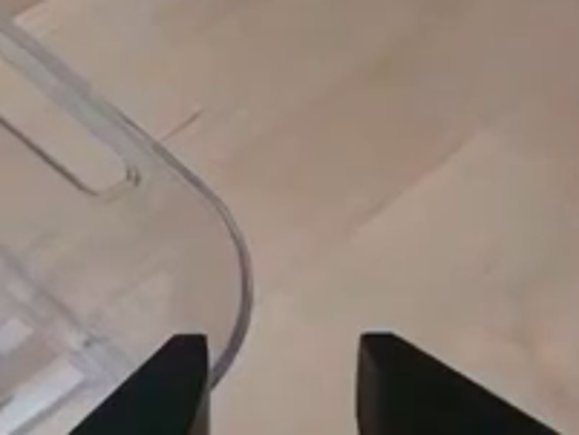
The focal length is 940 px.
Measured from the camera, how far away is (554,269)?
316mm

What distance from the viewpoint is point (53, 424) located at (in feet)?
0.870

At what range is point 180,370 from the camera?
9.4cm

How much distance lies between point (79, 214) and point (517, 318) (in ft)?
0.471

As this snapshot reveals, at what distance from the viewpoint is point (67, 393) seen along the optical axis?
270mm

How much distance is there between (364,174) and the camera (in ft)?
1.055

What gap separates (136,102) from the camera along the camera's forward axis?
0.321 metres

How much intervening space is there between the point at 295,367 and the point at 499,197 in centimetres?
9.6

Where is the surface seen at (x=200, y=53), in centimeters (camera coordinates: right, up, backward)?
(-3.3, 5.9, -33.5)

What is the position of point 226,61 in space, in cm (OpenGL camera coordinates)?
(-2.4, 5.6, -33.5)

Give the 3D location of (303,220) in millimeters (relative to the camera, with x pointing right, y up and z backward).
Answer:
(4, -1, -310)

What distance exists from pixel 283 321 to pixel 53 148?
96 mm

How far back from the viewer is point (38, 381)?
270 millimetres

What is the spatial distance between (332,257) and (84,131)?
0.308ft

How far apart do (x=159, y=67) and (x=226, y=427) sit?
131 millimetres

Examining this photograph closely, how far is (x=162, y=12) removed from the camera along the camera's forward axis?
34.1cm

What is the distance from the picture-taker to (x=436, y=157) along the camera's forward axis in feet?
1.081

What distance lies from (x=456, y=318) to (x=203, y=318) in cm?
8.0
